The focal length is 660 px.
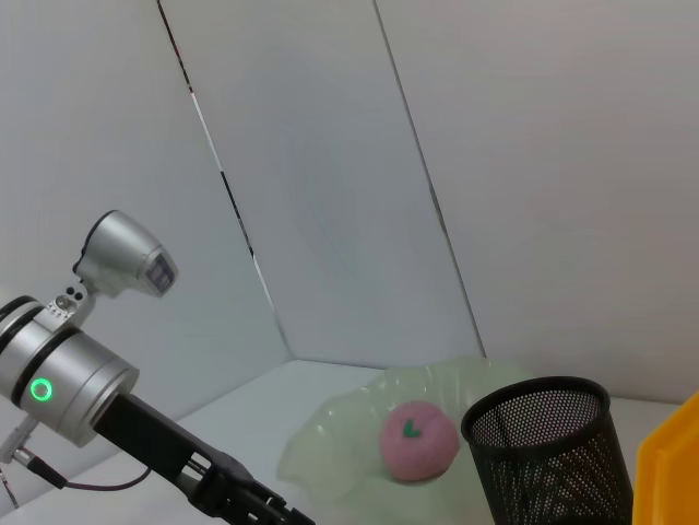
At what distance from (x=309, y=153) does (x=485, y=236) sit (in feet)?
0.85

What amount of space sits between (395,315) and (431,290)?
0.08 meters

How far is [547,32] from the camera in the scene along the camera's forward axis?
1.652 ft

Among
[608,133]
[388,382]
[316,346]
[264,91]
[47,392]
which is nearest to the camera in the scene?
[47,392]

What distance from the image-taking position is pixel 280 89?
0.78 metres

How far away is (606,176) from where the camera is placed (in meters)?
0.51

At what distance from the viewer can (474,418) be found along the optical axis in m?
0.39

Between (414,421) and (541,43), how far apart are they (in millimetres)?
314

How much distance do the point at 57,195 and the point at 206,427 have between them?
347 mm

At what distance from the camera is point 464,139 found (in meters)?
0.60

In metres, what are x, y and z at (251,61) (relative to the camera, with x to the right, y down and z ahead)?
(-0.127, -0.244, 0.802)

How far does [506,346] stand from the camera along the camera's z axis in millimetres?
659

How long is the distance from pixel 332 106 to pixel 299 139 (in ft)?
0.27

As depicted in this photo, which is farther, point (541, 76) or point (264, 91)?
point (264, 91)

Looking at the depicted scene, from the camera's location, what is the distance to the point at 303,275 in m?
0.90

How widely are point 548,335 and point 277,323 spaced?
487mm

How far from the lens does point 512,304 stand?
0.63 metres

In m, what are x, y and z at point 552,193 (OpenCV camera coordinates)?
(0.162, -0.059, 0.552)

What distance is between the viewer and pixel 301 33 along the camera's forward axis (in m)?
0.71

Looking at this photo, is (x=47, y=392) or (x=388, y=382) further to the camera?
(x=388, y=382)

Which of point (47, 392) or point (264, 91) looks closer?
point (47, 392)

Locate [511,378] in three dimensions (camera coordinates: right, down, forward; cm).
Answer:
(13.5, 10.1, 58.1)

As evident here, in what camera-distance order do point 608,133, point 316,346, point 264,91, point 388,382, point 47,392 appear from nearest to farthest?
1. point 47,392
2. point 608,133
3. point 388,382
4. point 264,91
5. point 316,346
